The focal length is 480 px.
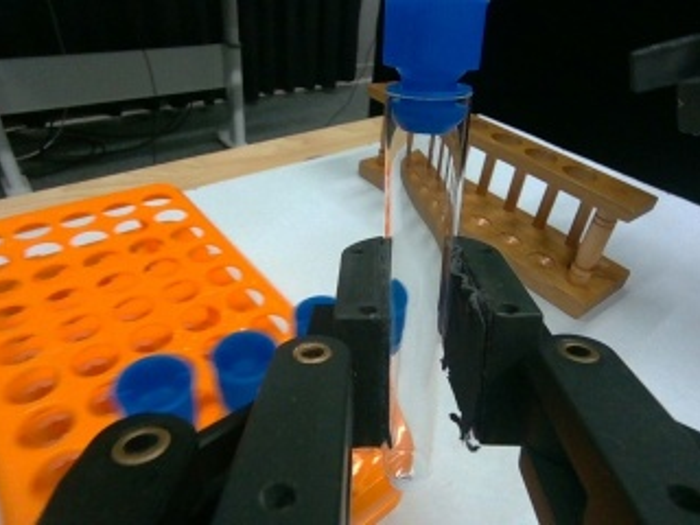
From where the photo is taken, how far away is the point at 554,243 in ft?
1.179

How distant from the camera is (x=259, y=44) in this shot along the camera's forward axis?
2.235 meters

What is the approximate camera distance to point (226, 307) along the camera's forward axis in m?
0.227

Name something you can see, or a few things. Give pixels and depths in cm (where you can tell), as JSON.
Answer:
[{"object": "clear test tube", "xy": [414, 252]}, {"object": "orange tube rack", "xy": [51, 285], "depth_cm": 23.1}, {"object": "wooden rack", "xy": [532, 219], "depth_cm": 38.7}]

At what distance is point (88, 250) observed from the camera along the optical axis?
25.4 centimetres

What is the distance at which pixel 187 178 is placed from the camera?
1.532ft

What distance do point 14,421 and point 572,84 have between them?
1078 millimetres

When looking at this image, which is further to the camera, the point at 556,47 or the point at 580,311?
the point at 556,47

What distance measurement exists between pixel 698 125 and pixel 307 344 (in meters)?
0.225

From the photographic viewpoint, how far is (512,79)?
110.6cm

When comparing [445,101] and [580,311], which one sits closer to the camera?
[445,101]

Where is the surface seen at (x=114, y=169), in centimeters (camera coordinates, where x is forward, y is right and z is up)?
(171.8, -83.2, 33.0)

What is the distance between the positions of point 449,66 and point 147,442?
0.211 feet

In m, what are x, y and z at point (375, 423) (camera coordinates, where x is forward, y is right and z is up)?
(0.084, 0.005, -0.028)

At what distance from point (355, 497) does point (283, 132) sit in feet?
6.849

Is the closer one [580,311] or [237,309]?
[237,309]

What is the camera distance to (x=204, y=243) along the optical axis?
26.6 cm

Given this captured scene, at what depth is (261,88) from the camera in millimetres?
2365
